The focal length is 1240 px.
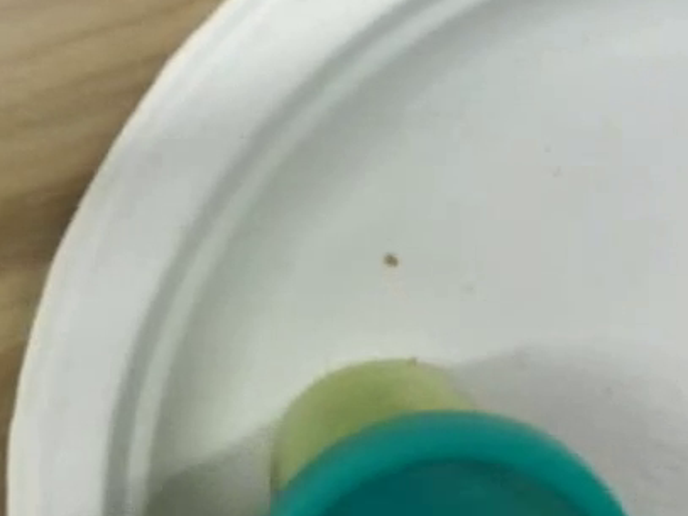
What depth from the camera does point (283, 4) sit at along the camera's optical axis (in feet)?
0.563

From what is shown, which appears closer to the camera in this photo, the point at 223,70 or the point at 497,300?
the point at 223,70

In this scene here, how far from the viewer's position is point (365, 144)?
19.2cm

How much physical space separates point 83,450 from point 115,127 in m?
0.050

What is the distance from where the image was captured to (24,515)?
183 mm

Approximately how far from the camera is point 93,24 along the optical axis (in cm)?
18.8

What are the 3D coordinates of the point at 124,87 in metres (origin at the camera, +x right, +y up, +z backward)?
(-0.034, 0.026, -0.190)

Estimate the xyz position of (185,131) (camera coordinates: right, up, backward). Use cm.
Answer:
(-2.2, 1.7, -17.4)

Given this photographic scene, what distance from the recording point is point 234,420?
200 mm

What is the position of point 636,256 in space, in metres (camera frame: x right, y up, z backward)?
(0.046, 0.000, -0.206)

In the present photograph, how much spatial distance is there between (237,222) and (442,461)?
2.01 inches

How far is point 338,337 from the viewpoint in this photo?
202 millimetres

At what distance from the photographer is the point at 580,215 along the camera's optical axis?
0.203m

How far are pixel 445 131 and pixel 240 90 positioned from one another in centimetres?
3.7

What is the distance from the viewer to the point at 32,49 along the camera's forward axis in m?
0.187

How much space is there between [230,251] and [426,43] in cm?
4.1

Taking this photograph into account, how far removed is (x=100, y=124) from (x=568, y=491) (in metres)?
0.089

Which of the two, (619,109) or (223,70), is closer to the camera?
(223,70)

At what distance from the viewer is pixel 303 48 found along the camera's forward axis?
17.3 cm

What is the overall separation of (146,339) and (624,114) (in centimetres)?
8.1
